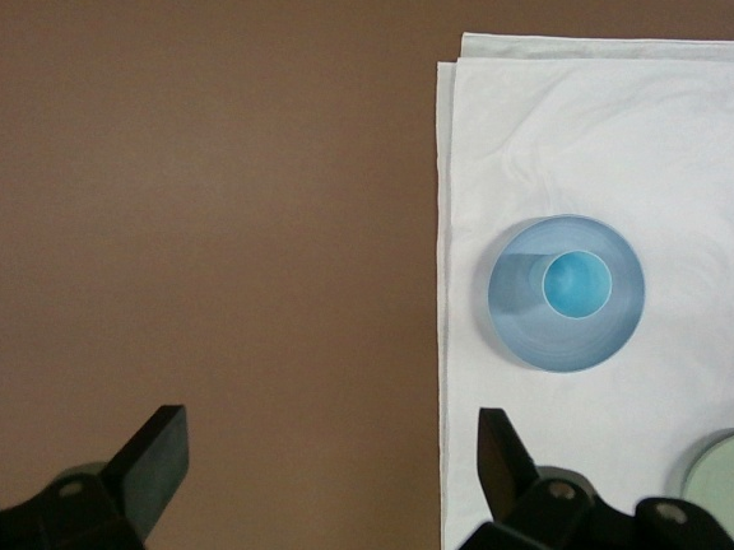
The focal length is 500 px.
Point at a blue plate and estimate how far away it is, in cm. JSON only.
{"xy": [556, 343], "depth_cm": 62.5}
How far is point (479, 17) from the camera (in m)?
0.60
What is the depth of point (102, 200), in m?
0.63
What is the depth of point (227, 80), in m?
0.61
